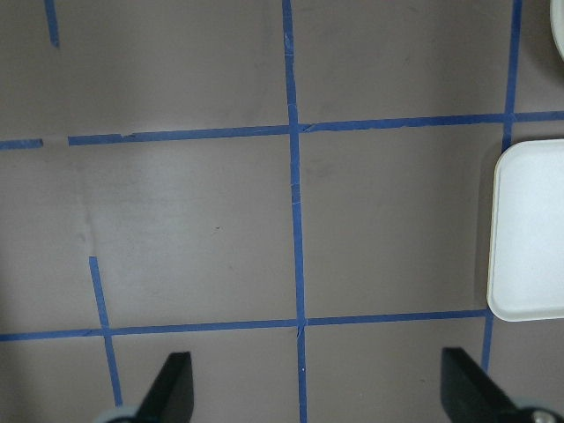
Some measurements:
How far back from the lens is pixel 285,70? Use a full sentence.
The scene depth at pixel 285,70 is 17.2 in.

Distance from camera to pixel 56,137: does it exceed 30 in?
No.

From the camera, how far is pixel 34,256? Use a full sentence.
The picture puts pixel 34,256 at a depth of 19.3 in.

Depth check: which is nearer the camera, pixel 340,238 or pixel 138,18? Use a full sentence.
Of the two, pixel 340,238 and pixel 138,18, the one nearest the camera is pixel 138,18.

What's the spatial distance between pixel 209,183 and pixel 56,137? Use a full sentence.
The distance from pixel 209,183 to pixel 56,137 is 6.9 in.

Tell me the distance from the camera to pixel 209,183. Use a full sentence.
Looking through the camera, pixel 209,183 is about 18.4 in away.

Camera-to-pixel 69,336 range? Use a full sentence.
From the look of it, pixel 69,336 is 20.4 in from the camera.

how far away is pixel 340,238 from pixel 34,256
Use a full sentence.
Pixel 34,256 and pixel 340,238 are 14.5 in apart.

